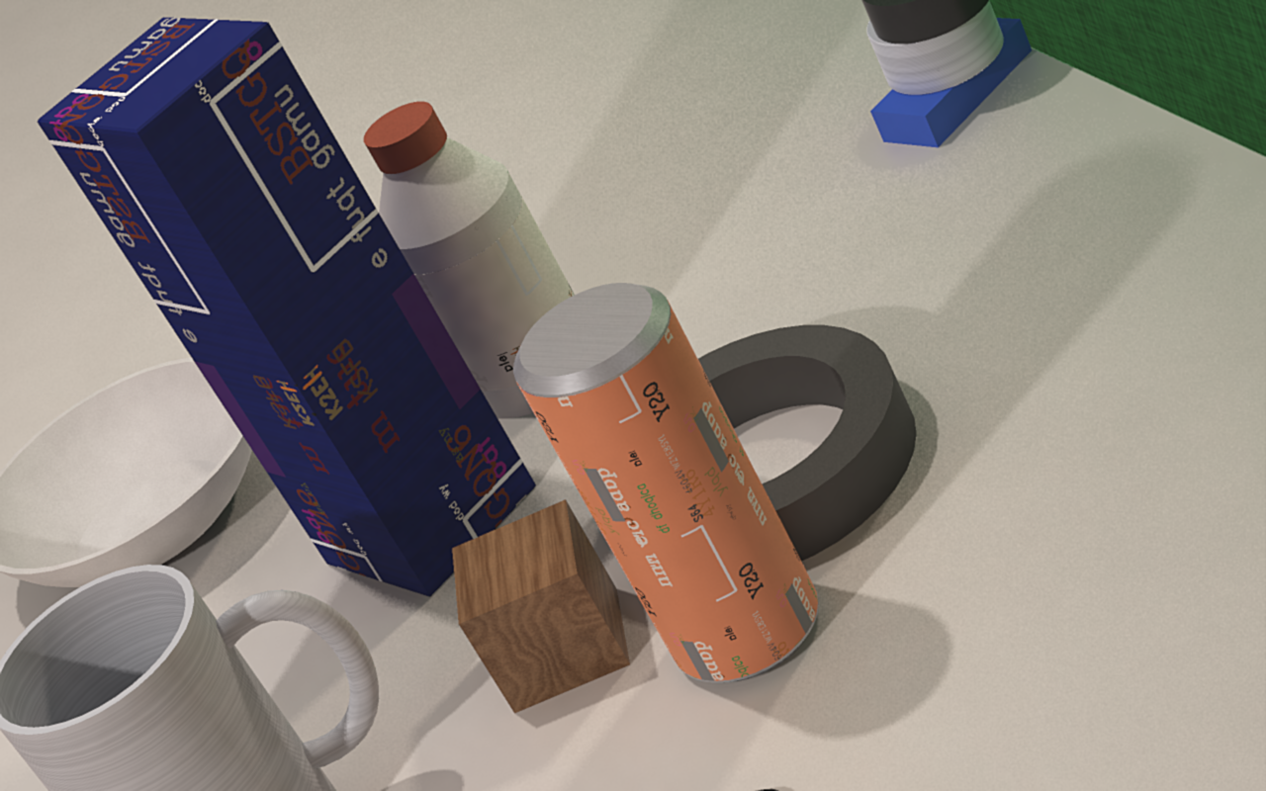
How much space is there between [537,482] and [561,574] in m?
0.135

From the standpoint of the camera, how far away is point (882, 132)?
1.026 m

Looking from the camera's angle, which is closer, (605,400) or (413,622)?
(605,400)

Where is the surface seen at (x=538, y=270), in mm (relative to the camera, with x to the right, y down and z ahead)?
(-38, -50, 956)

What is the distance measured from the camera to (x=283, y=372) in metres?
0.849

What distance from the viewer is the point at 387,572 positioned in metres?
0.916

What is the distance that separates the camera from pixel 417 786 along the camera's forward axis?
82.1 centimetres

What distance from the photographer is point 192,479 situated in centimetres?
104.3

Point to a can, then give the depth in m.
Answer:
(667,481), 0.742 m

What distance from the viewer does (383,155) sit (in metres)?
0.927

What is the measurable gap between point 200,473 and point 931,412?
1.137 ft

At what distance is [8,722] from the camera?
759 millimetres

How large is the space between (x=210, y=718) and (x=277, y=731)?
36 millimetres

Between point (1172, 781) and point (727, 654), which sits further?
point (727, 654)

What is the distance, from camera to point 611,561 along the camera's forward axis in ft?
2.873

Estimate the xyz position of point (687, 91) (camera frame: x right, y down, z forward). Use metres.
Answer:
(0.026, -0.145, 1.144)

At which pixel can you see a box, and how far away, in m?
(291,296), 0.842 m

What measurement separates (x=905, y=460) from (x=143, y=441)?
0.384m

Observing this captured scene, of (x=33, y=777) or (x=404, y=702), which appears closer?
(x=404, y=702)
